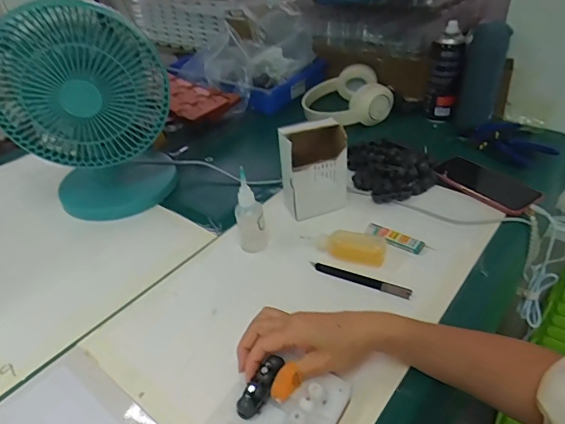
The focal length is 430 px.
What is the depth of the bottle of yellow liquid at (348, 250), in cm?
58.3
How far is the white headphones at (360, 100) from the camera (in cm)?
93.8
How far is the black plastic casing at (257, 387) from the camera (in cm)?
40.8
